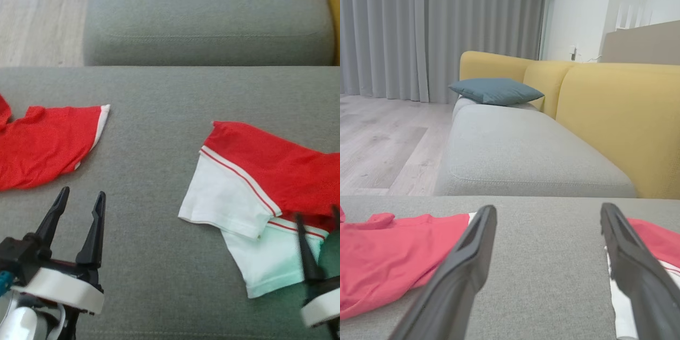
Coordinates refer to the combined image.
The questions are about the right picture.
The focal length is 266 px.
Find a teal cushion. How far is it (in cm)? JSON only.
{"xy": [495, 91], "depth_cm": 163.8}
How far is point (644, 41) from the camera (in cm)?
136.1
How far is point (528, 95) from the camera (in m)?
1.765
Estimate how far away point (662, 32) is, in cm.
122.5
